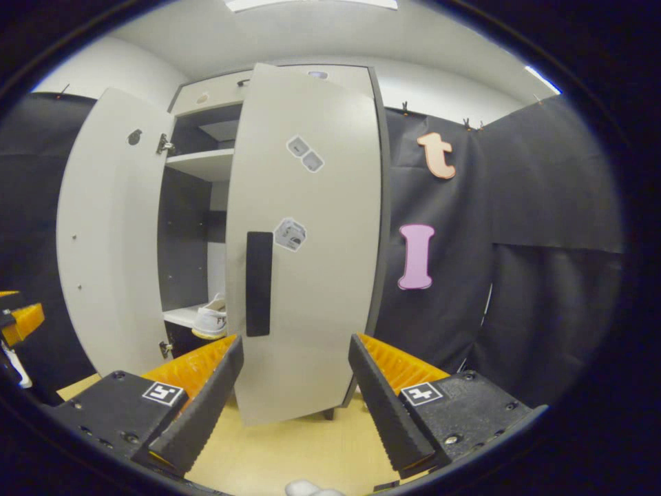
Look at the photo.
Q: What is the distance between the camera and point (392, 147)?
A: It's 91.9 centimeters away.
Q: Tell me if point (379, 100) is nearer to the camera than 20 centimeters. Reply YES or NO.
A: NO
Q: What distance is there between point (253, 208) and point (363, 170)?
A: Close to 21.1 centimeters.
